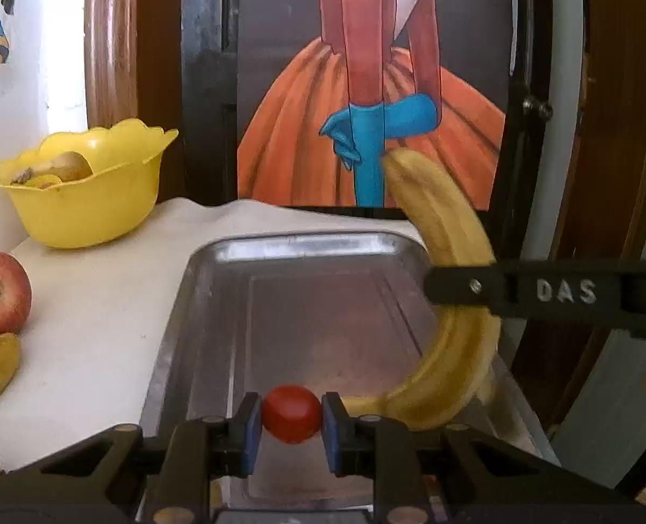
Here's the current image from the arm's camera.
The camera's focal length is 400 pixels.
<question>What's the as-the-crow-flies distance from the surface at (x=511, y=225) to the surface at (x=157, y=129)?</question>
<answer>88.8 centimetres</answer>
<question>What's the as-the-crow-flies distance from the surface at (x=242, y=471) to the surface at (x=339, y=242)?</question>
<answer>30.2 centimetres</answer>
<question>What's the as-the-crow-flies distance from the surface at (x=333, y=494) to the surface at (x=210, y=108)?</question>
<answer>70.3 centimetres</answer>
